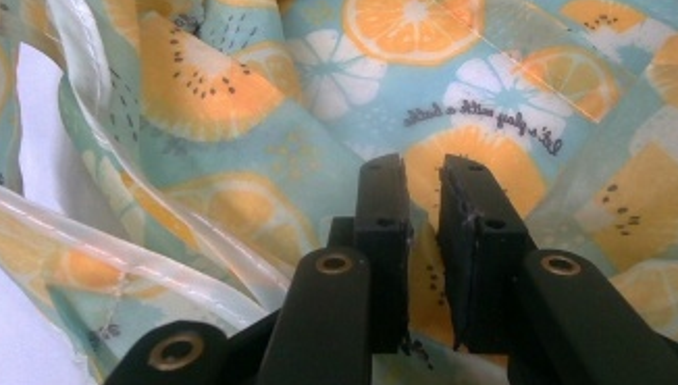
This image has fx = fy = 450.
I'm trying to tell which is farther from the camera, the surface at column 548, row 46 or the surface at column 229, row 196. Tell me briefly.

Probably the surface at column 548, row 46.

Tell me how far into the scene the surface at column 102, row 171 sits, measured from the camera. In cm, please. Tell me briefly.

Roughly 9.5 cm.

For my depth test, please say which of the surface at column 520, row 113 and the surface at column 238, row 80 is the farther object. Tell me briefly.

The surface at column 520, row 113 is the more distant one.

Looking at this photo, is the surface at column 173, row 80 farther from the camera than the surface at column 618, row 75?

No.

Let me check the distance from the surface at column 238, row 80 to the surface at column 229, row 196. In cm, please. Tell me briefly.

Roughly 3.0 cm in a straight line.

